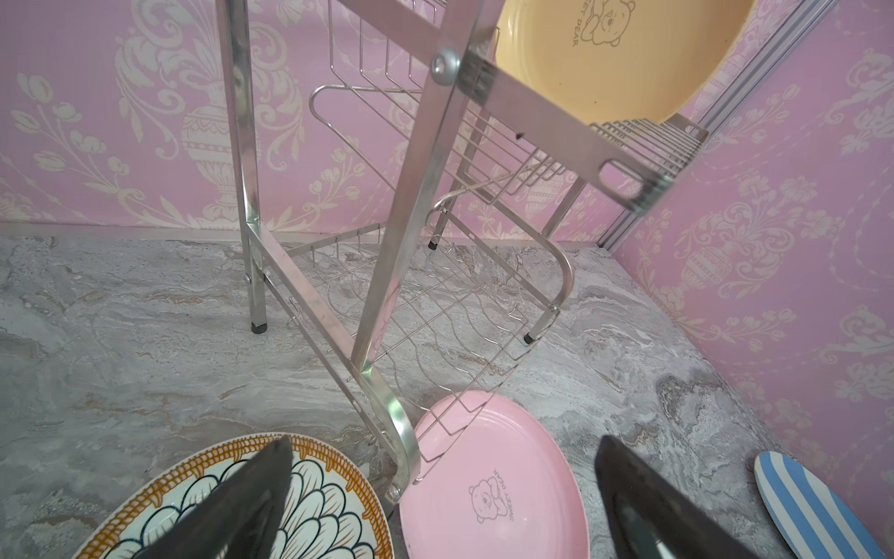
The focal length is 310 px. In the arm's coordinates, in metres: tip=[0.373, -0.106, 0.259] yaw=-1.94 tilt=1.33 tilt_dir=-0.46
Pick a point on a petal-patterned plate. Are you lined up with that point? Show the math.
Petal-patterned plate: at (333, 517)
Where the gripper would land, going straight down: below the image
Offset right in the image: about -0.009 m
Offset up in the image: about 0.036 m
Image right, in the arm's axes = (cos(yaw), sin(yaw)) = (cos(-1.94), sin(-1.94)) = (-0.361, -0.933)
Image up, in the arm's axes = (-sin(yaw), cos(yaw)) = (0.933, -0.361)
Move = offset right * image right + offset up * image up = -0.009 * (-0.361, -0.933) + 0.036 * (0.933, -0.361) = (0.037, -0.005) m
Goal = tip + move = (0.373, -0.106) + (0.037, -0.005) = (0.410, -0.111) m
Distance to move = sqrt(0.037^2 + (-0.005)^2) = 0.037 m
Lined up (within 0.02 m)? 0.037 >= 0.02, so no
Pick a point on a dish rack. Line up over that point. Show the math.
Dish rack: at (383, 305)
Where the gripper would land, going straight down: below the image
Offset right in the image: about -0.021 m
Offset up in the image: about 0.081 m
Image right, in the arm's axes = (cos(yaw), sin(yaw)) = (cos(-1.94), sin(-1.94)) = (-0.361, -0.933)
Image up, in the arm's axes = (-sin(yaw), cos(yaw)) = (0.933, -0.361)
Move = offset right * image right + offset up * image up = -0.021 * (-0.361, -0.933) + 0.081 * (0.933, -0.361) = (0.083, -0.010) m
Goal = tip + move = (0.373, -0.106) + (0.083, -0.010) = (0.456, -0.116) m
Distance to move = sqrt(0.083^2 + (-0.010)^2) = 0.084 m
Lined up before moving (within 0.02 m)? 0.084 >= 0.02, so no
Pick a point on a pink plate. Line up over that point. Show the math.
Pink plate: at (498, 503)
Where the gripper would land, going straight down: below the image
Offset right in the image: about 0.157 m
Offset up in the image: about 0.060 m
Image right, in the arm's axes = (cos(yaw), sin(yaw)) = (cos(-1.94), sin(-1.94)) = (-0.361, -0.933)
Image up, in the arm's axes = (-sin(yaw), cos(yaw)) = (0.933, -0.361)
Move = offset right * image right + offset up * image up = 0.157 * (-0.361, -0.933) + 0.060 * (0.933, -0.361) = (-0.001, -0.168) m
Goal = tip + move = (0.373, -0.106) + (-0.001, -0.168) = (0.372, -0.274) m
Distance to move = sqrt((-0.001)^2 + (-0.168)^2) = 0.168 m
Lined up before moving (within 0.02 m)? 0.168 >= 0.02, so no
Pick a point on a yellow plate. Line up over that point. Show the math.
Yellow plate: at (616, 59)
Where the gripper would land, going straight down: below the image
Offset right in the image: about 0.117 m
Offset up in the image: about 0.262 m
Image right, in the arm's axes = (cos(yaw), sin(yaw)) = (cos(-1.94), sin(-1.94)) = (-0.361, -0.933)
Image up, in the arm's axes = (-sin(yaw), cos(yaw)) = (0.933, -0.361)
Move = offset right * image right + offset up * image up = 0.117 * (-0.361, -0.933) + 0.262 * (0.933, -0.361) = (0.202, -0.204) m
Goal = tip + move = (0.373, -0.106) + (0.202, -0.204) = (0.575, -0.310) m
Distance to move = sqrt(0.202^2 + (-0.204)^2) = 0.287 m
Lined up before moving (within 0.02 m)? 0.287 >= 0.02, so no
